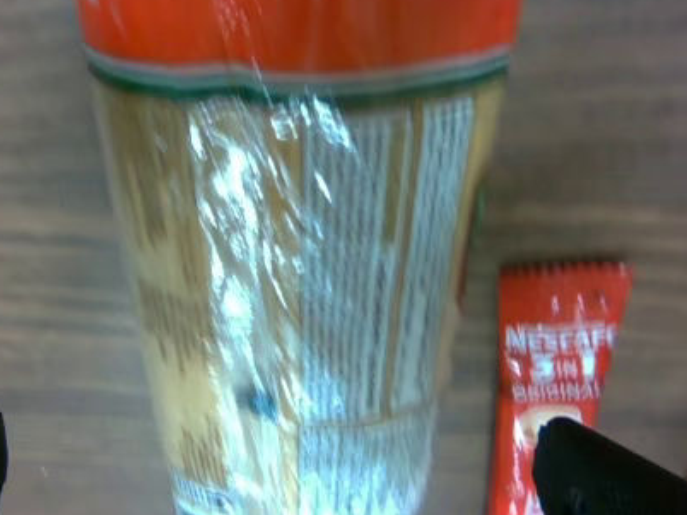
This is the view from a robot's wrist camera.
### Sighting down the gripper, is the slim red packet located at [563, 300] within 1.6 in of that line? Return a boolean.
false

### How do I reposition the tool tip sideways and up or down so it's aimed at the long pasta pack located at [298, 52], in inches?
right: 0.2 in / up: 2.4 in

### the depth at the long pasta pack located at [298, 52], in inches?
3.4 in

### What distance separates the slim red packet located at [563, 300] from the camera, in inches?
5.9 in

